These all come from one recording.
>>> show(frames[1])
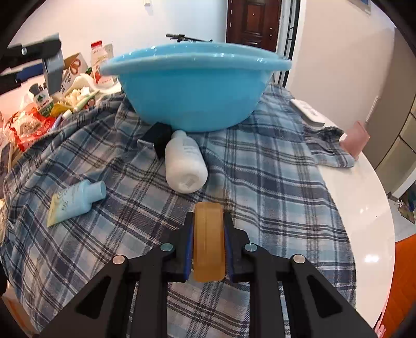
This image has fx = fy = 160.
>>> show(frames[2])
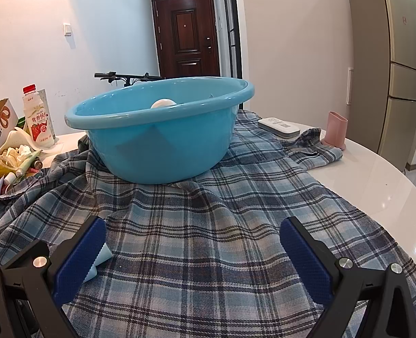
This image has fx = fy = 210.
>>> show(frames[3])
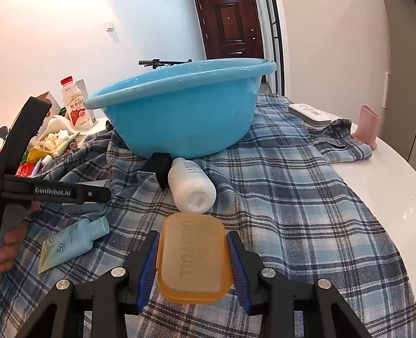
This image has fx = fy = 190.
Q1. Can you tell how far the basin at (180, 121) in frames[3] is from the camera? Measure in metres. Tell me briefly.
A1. The depth is 0.206 metres.

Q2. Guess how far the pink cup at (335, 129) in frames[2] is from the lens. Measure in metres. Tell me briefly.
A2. I'd say 0.342 metres.

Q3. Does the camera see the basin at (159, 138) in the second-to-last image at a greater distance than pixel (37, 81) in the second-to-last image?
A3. No.

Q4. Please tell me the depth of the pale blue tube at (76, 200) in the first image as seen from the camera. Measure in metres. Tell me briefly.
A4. 0.132 metres, roughly.

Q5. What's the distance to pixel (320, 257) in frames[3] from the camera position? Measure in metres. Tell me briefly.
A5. The camera is 0.130 metres from pixel (320, 257) in frames[3].

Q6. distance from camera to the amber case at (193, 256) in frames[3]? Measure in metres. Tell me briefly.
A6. About 0.098 metres from the camera.

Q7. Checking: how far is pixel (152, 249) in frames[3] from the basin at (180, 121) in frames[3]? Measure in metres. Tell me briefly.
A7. My estimate is 0.149 metres.

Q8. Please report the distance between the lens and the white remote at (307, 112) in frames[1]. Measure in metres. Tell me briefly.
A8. Depth: 0.281 metres.

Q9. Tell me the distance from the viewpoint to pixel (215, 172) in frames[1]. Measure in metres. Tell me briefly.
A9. Somewhere near 0.171 metres.

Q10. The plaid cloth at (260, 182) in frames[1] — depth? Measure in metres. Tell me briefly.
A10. Estimated at 0.175 metres.

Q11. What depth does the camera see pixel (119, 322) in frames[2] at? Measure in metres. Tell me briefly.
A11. That's 0.125 metres.

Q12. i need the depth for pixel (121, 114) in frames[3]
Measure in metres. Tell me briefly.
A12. 0.201 metres or so.

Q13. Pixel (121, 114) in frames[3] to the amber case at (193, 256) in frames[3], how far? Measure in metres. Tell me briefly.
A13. Just about 0.178 metres.

